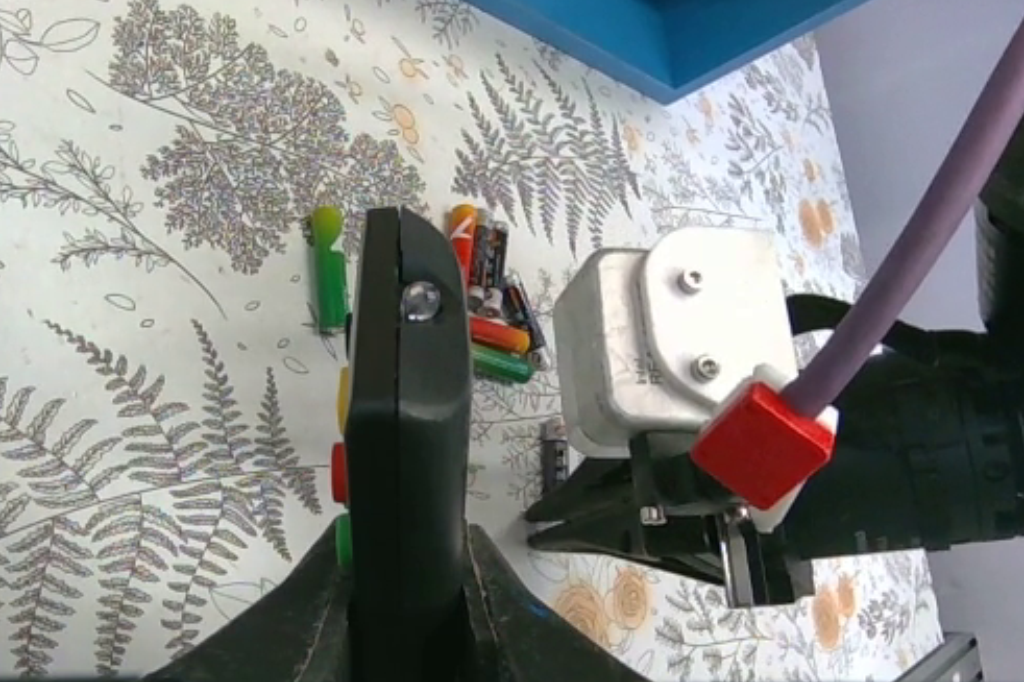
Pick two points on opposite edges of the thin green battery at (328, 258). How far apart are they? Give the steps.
Physical size ≈ 4.3 cm
Edge pixels: (326, 207), (333, 331)
Apparent size = √((333 − 326)² + (331 − 207)²) = 124 px
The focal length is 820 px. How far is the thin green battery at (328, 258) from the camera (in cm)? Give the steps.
Distance from the camera = focal length × physical size ÷ apparent size = 820 × 4.3 ÷ 124 = 28.4 cm
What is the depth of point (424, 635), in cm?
9.8
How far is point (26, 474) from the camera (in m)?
0.204
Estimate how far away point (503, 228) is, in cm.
34.3
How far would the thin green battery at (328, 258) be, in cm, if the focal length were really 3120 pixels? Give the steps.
Distance from the camera = focal length × physical size ÷ apparent size = 3120 × 4.3 ÷ 124 = 108.2 cm
